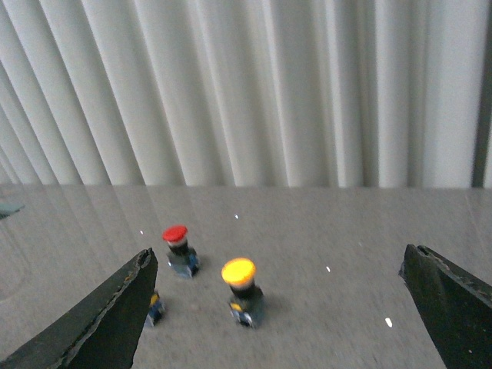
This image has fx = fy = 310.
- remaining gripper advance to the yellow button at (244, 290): 16.2 cm
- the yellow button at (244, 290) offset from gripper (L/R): 1.1 cm left
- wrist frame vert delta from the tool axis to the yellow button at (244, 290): 20.0 cm down
